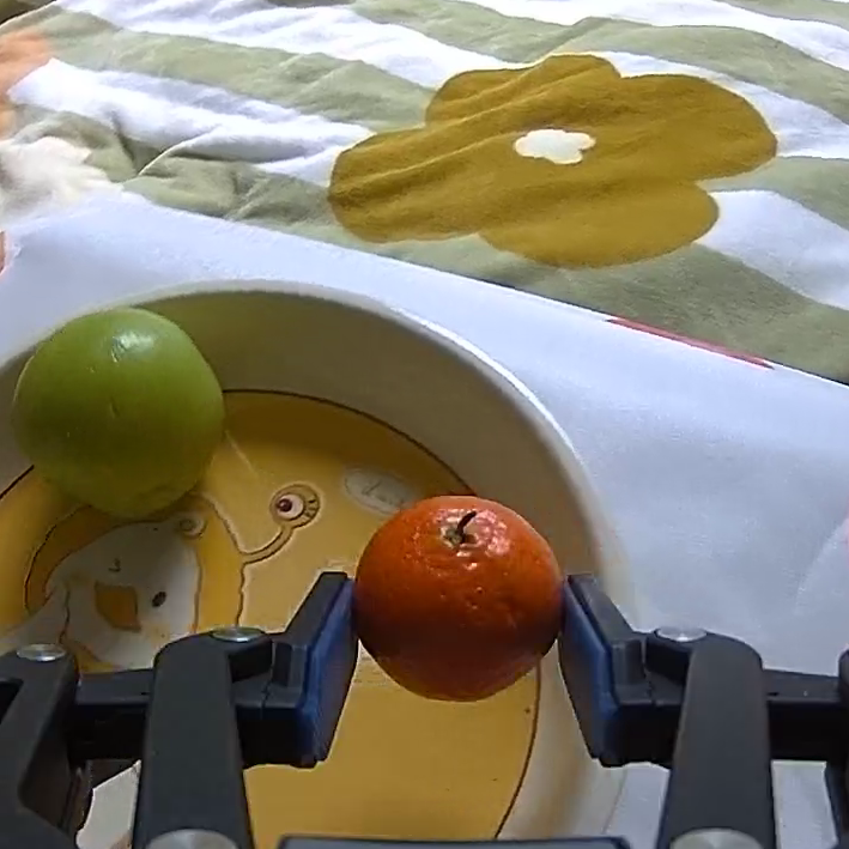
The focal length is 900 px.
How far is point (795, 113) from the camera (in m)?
0.595
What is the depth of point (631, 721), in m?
0.095
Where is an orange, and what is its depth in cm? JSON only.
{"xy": [454, 589], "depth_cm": 12.3}
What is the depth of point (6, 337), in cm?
27.4
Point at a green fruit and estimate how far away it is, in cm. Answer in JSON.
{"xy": [115, 406], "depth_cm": 19.5}
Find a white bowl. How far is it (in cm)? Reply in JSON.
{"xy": [349, 352], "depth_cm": 23.0}
